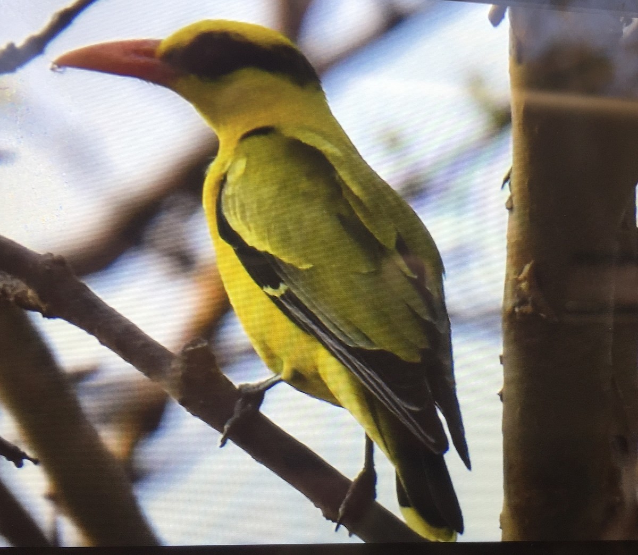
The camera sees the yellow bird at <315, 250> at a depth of 0.337 m.
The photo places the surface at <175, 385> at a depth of 0.335 m.
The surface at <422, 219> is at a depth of 0.355 m.
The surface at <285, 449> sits 0.343 m from the camera.
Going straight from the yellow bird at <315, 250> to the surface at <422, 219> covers 0.042 m.
